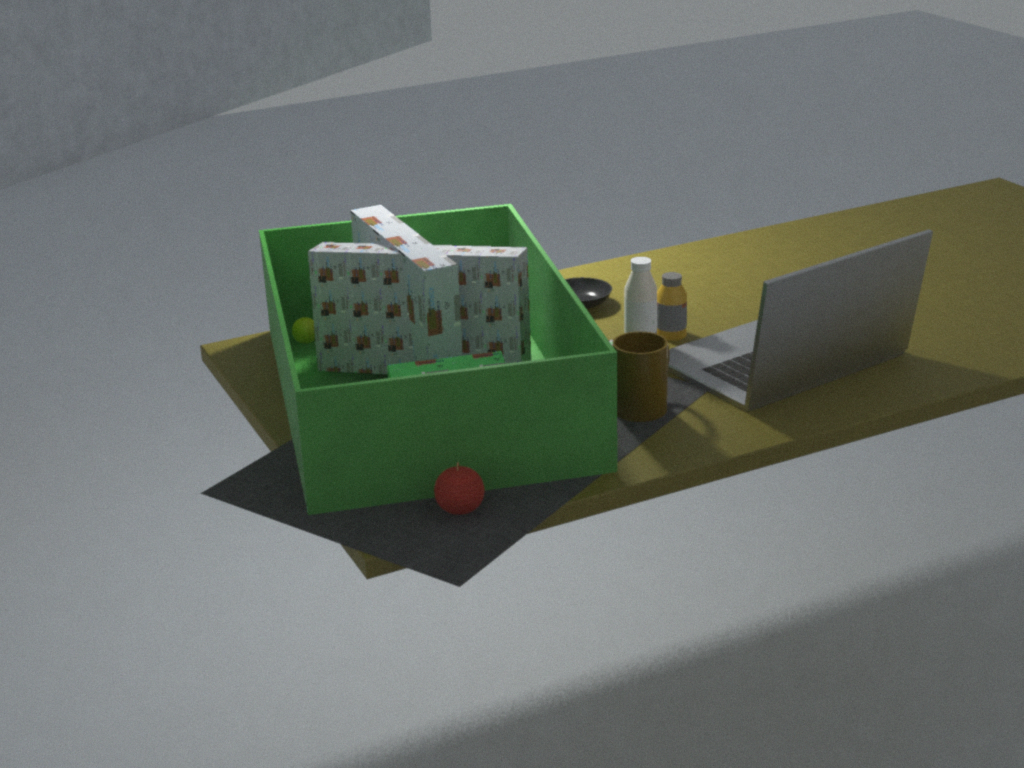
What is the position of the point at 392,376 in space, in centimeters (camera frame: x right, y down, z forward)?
(-16.1, -1.0, 203.5)

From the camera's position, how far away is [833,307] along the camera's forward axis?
6.893 ft

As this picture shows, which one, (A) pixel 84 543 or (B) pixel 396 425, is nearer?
(B) pixel 396 425

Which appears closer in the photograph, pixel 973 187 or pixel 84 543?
pixel 973 187

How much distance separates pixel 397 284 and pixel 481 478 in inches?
16.10

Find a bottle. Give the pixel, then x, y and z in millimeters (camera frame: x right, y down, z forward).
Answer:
[672,307], at (245, -117, 2309)

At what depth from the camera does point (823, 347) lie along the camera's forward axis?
2.13 m

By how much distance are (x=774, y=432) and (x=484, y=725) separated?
90.0cm

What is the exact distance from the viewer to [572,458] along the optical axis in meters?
1.94

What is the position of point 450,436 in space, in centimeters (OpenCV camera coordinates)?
(-7.6, 6.5, 188.4)

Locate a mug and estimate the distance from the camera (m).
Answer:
[641, 375], 2.056 m

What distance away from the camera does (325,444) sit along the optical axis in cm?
185.0

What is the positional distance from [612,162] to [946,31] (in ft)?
8.54

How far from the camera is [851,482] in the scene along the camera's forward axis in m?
3.38

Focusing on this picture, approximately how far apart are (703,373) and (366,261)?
512 millimetres

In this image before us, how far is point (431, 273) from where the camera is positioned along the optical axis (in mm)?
2084

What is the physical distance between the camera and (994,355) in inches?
88.44

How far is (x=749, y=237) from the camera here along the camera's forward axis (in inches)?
107.67

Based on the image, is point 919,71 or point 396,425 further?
point 919,71
